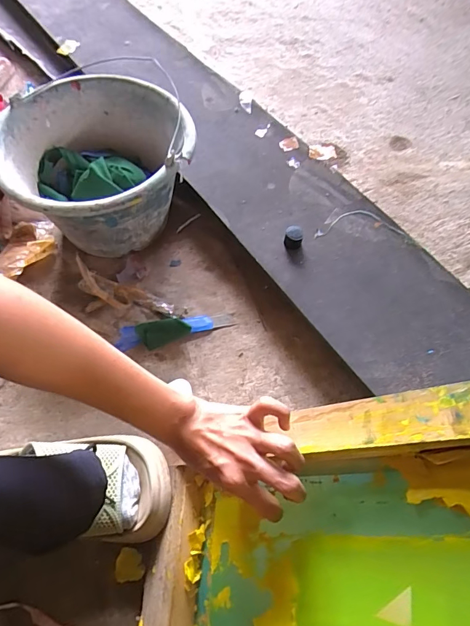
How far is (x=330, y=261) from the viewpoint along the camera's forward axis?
551mm

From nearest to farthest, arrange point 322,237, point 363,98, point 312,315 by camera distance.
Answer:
point 312,315
point 322,237
point 363,98

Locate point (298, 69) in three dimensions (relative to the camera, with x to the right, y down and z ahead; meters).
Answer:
(0.137, -0.529, 0.869)

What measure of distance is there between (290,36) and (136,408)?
959 mm

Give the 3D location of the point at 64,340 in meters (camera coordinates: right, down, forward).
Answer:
(-0.120, 0.019, 0.281)

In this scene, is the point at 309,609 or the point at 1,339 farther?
the point at 309,609

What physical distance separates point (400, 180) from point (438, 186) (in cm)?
6.6

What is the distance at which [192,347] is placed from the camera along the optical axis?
0.539m

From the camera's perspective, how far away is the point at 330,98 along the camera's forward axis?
0.823 meters

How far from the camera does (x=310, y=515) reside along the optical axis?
0.345 metres

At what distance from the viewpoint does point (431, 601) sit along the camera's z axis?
0.266 metres

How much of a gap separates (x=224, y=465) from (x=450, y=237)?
54.2cm

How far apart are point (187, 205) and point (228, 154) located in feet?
0.339

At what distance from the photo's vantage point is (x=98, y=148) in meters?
0.610

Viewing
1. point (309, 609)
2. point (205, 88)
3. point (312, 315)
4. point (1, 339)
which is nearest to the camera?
point (1, 339)

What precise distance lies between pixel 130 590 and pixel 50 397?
23.5 cm

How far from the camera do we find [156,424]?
34.1cm

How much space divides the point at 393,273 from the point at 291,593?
393 millimetres

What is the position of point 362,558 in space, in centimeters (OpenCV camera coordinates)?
(9.7, 18.8, 30.5)

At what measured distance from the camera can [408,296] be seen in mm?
526

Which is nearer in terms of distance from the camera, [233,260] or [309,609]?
[309,609]

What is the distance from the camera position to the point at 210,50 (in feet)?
2.896

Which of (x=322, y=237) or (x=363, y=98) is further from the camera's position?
(x=363, y=98)
